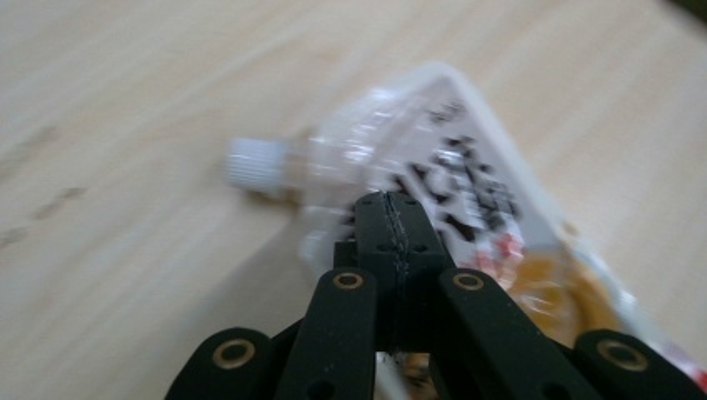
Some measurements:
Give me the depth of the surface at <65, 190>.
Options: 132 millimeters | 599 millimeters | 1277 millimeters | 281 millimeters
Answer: 132 millimeters
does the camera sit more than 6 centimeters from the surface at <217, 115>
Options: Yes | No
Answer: Yes
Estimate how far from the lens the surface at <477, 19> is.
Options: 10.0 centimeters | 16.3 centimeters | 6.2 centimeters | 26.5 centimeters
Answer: 16.3 centimeters
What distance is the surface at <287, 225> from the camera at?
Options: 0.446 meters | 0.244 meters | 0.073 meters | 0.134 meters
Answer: 0.134 meters
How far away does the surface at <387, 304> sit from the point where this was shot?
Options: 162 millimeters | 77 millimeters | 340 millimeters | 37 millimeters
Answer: 77 millimeters
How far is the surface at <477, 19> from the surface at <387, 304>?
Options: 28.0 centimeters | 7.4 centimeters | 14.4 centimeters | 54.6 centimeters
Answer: 14.4 centimeters
